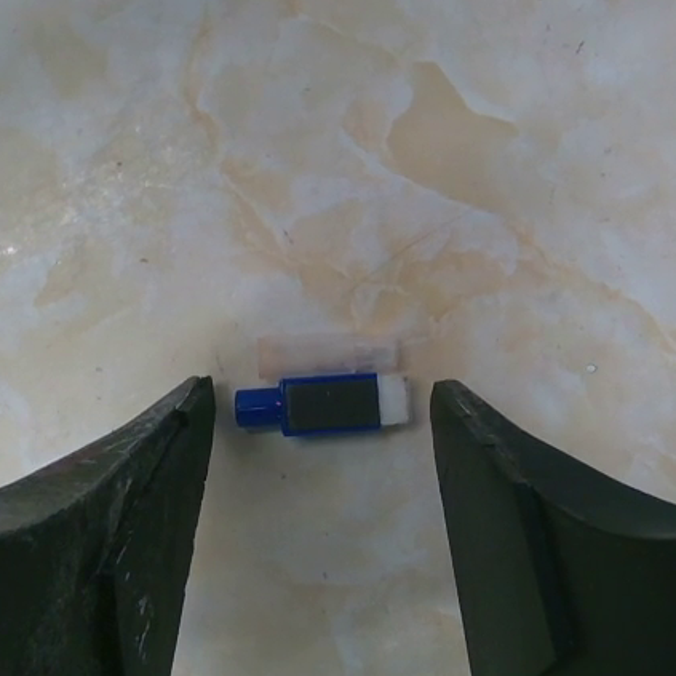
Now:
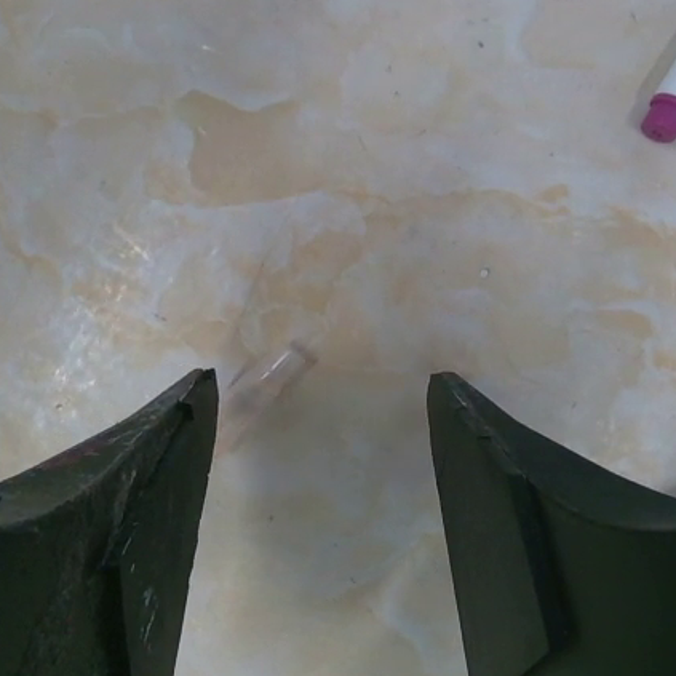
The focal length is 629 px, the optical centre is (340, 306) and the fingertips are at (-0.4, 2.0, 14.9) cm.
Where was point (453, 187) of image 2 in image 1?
[605, 280]
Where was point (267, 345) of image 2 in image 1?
[372, 321]
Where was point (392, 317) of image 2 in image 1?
[494, 359]
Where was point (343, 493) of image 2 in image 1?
[363, 492]
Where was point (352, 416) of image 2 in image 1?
[410, 428]
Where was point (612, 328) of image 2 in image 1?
[670, 477]
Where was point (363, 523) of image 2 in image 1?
[366, 527]
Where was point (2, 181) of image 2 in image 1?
[215, 30]
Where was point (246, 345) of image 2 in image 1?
[353, 310]
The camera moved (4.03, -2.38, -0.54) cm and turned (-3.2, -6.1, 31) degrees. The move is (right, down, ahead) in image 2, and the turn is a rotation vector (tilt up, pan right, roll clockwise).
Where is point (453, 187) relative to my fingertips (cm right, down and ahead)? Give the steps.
In image 1: (605, 280)
Lens distortion: small
Corrected for the turn = (605, 280) rotated by (3.2, 6.1, -31) degrees = (623, 85)
Disparity in x = 623 - 453 = 170 px
Pixels from centre = 623 - 340 = 283 px
Depth = (focal length * move right - pixels from centre * move ahead) / disparity = (629 * 4.03 - 283 * (-0.54)) / 170 = (2534.87 - (-152.82)) / 170 = 2687.69 / 170 = 15.8 cm
Right of the camera = (x - centre x) * depth / focal length = (453 - 340) * 15.8 / 629 = 2.8 cm
Down from the camera = (y - centre y) * depth / focal length = (187 - 306) * 15.8 / 629 = -3.0 cm
From the fingertips = (right, down, depth) - fingertips = (2.8, -3.0, 15.8) - (-0.4, 2.0, 14.9) = (3.2, -5.0, 0.9) cm
Is that point where the fingertips would close? no
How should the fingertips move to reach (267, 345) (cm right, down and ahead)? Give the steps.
In image 1: (372, 321)
Lens distortion: small
Corrected for the turn = (372, 321) rotated by (3.2, 6.1, -31) degrees = (430, 251)
Disparity in x = 430 - 267 = 163 px
Pixels from centre = 430 - 340 = 90 px
Depth = (focal length * move right - pixels from centre * move ahead) / disparity = (629 * 4.03 - 90 * (-0.54)) / 163 = (2534.87 - (-48.6)) / 163 = 2583.47 / 163 = 15.8 cm
Right of the camera = (x - centre x) * depth / focal length = (267 - 340) * 15.8 / 629 = -1.8 cm
Down from the camera = (y - centre y) * depth / focal length = (345 - 306) * 15.8 / 629 = 1.0 cm
From the fingertips = (right, down, depth) - fingertips = (-1.8, 1.0, 15.8) - (-0.4, 2.0, 14.9) = (-1.4, -1.0, 0.9) cm
Is that point where the fingertips would close? maybe
